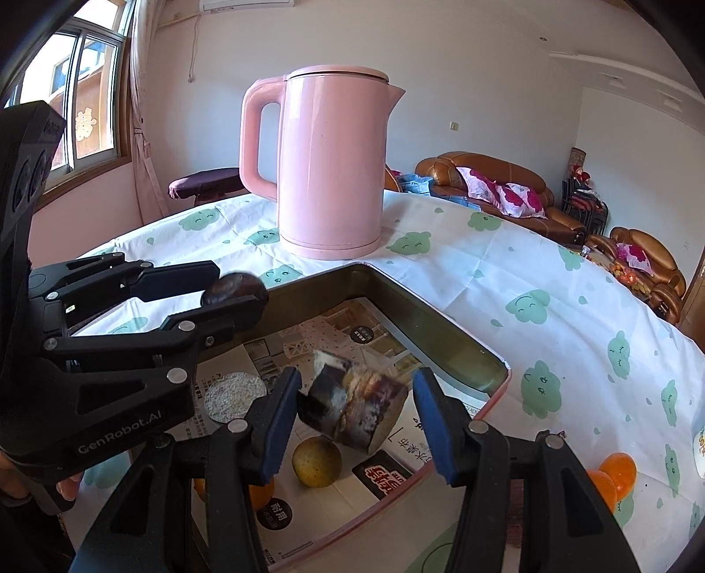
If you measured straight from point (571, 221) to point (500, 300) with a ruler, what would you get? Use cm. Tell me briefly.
Straight-line distance, point (571, 221) to point (500, 300): 335.1 centimeters.

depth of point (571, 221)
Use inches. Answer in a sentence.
Looking through the camera, point (571, 221) is about 93.2 inches away.

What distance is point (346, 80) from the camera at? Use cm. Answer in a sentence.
Looking through the camera, point (346, 80) is about 20.2 centimeters away.

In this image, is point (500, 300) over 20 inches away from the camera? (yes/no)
No.

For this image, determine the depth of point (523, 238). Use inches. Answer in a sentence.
From the viewpoint of this photo, point (523, 238) is 11.9 inches away.

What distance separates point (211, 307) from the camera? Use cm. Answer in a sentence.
The camera is separated from point (211, 307) by 10.8 centimeters.

